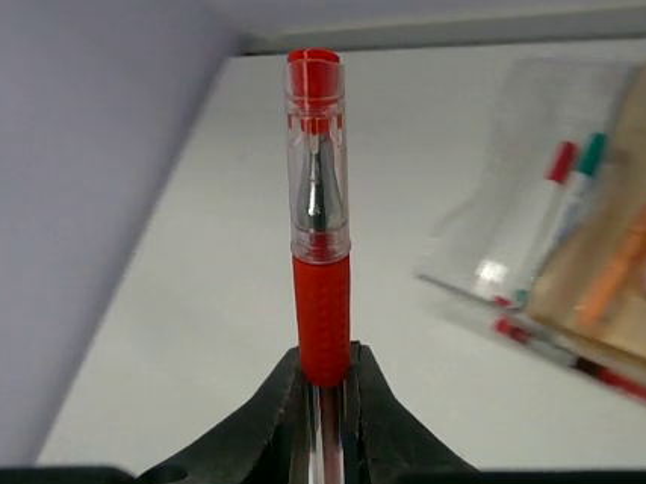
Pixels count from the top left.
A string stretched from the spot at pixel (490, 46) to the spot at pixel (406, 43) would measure 100 mm.
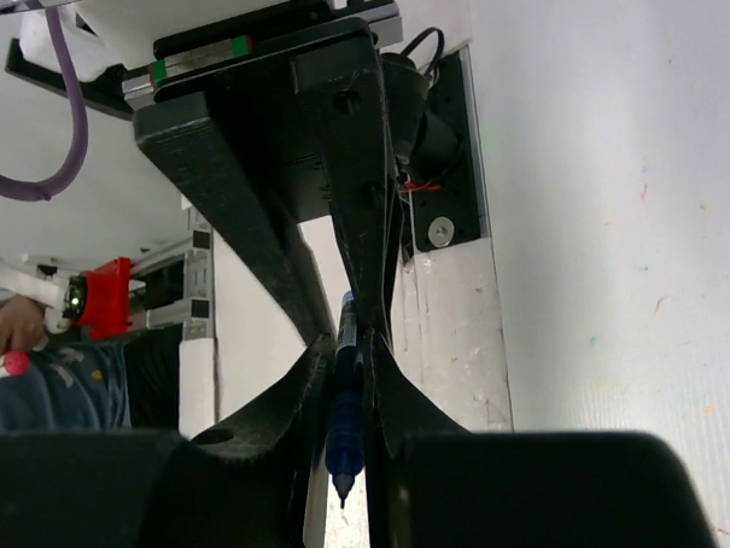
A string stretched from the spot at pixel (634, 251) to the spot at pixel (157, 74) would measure 344 mm.
